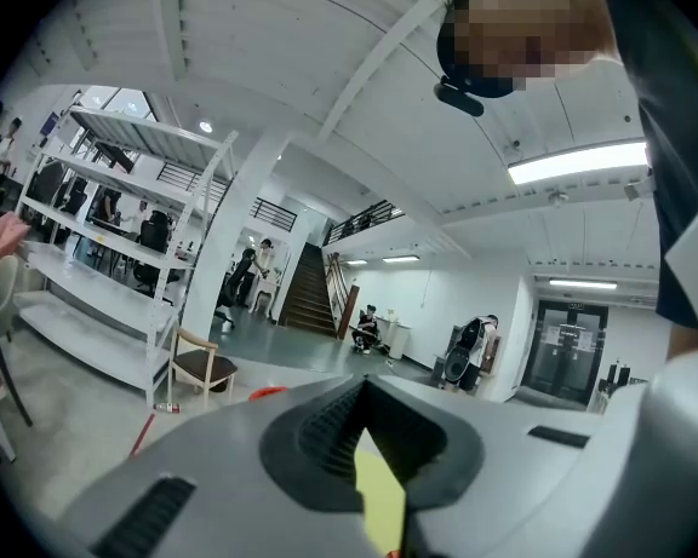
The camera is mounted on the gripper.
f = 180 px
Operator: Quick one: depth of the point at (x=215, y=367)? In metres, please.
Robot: I'd say 1.083 metres.
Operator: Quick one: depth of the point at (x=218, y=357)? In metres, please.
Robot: I'd say 1.248 metres.
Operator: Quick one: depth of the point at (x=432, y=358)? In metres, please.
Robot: I'd say 2.949 metres.
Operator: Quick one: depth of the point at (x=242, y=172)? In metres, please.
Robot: I'd say 1.397 metres.
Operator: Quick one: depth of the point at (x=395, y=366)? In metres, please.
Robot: I'd say 2.823 metres.
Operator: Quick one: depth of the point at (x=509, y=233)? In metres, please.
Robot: I'd say 2.093 metres.
